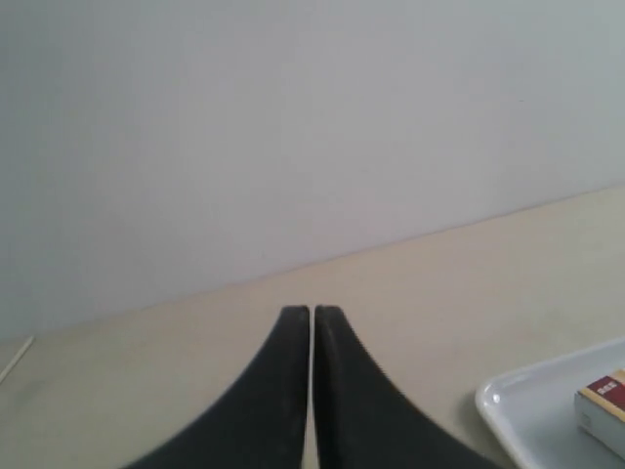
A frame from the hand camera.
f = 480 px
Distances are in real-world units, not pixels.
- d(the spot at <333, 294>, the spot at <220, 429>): 53.8 centimetres.
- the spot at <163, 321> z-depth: 63.7 centimetres.
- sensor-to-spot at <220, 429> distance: 6.7 centimetres.
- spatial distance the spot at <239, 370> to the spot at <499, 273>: 30.9 centimetres.
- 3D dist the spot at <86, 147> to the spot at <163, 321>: 24.2 centimetres.
